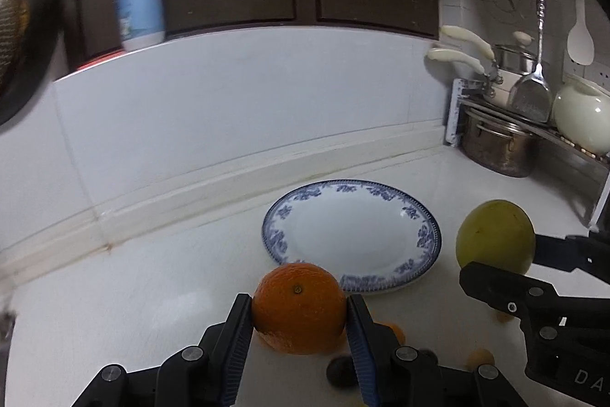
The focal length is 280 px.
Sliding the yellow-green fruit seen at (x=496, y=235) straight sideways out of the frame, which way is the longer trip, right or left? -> Left
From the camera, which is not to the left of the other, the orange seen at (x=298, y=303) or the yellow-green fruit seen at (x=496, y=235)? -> The yellow-green fruit
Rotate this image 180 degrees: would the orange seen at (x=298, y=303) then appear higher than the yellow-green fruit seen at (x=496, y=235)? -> Yes
